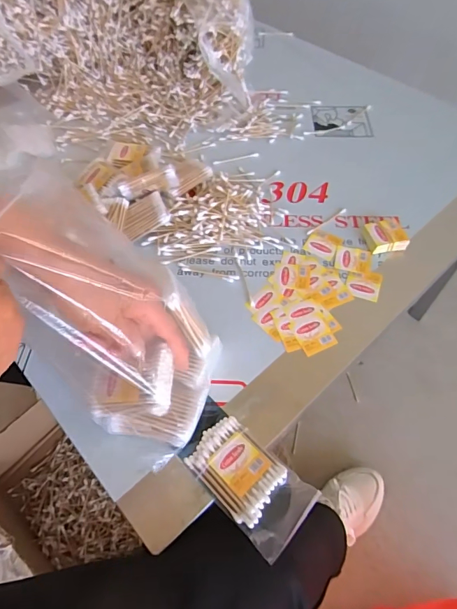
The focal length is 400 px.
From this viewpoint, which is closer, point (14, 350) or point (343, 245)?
point (14, 350)

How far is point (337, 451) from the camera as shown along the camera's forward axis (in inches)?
32.66

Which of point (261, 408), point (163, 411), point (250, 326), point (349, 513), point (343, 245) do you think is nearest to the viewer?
point (163, 411)

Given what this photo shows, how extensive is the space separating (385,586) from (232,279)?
61.6 cm

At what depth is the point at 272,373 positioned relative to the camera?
0.421m

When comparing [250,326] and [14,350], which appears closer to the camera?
[14,350]

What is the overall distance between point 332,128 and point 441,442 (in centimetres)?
62.8

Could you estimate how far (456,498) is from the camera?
0.735 m

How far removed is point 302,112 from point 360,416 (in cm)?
61.3

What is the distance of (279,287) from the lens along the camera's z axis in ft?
1.577

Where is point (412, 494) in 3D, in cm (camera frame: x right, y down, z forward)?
(34.8, 35.8, 76.3)

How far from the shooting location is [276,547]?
1.056ft

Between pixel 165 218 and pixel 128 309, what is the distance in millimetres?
231

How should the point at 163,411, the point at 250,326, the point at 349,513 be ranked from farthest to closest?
the point at 349,513
the point at 250,326
the point at 163,411

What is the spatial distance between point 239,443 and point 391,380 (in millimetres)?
639

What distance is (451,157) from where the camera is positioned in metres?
0.613

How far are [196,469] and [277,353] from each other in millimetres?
145

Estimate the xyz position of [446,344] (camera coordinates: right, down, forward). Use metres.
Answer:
(0.497, 0.092, 0.923)

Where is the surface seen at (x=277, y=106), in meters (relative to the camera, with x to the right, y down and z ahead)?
(0.085, -0.340, 0.693)

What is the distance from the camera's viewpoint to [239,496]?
0.343 metres

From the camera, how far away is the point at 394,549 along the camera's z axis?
726mm

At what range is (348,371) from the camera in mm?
921

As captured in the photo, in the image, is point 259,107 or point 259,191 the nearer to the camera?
point 259,191
